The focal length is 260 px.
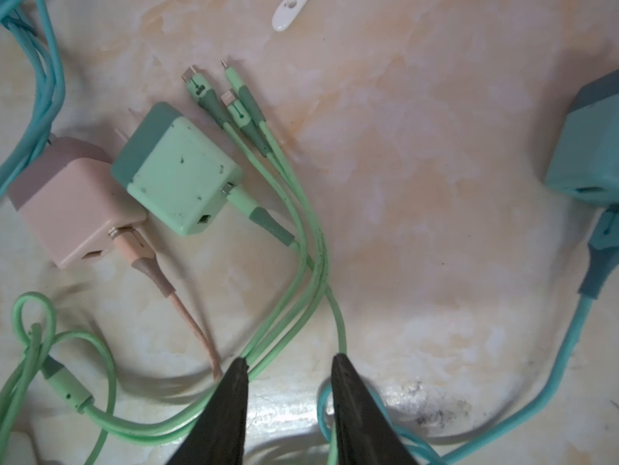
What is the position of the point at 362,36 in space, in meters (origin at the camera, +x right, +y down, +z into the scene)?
(0.026, -0.094, 0.131)

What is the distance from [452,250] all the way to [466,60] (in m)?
0.087

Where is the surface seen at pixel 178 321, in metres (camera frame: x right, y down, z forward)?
(-0.072, 0.045, 0.137)

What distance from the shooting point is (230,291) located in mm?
136

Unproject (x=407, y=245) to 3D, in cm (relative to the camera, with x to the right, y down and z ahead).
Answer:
(4.8, 0.6, 13.5)

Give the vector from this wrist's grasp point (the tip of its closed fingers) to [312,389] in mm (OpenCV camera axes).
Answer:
(10, 28, 41)

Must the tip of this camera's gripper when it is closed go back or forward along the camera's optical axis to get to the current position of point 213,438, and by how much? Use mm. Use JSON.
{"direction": "back", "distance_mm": 36}

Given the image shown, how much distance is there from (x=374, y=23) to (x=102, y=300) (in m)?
0.200

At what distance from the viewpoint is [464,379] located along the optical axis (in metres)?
0.136

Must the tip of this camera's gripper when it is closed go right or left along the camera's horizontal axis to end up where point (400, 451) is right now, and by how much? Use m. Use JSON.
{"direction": "right", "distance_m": 0.029}

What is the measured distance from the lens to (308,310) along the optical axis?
5.30 inches

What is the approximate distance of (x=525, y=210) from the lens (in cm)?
13.3

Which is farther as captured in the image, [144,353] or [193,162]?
[144,353]

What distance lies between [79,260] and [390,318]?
0.512 feet

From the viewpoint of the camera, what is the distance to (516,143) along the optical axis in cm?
13.3

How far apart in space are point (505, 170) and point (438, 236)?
0.141 feet

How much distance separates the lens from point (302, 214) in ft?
0.442

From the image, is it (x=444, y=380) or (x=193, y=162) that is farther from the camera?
(x=444, y=380)

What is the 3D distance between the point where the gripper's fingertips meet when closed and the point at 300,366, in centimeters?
4.5

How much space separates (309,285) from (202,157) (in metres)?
0.075

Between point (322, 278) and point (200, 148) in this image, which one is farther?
point (322, 278)

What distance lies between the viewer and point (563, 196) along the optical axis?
0.133 m

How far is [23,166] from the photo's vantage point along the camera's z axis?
11.3 cm

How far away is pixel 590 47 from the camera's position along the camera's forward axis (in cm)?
13.1

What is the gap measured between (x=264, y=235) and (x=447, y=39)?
0.129 m
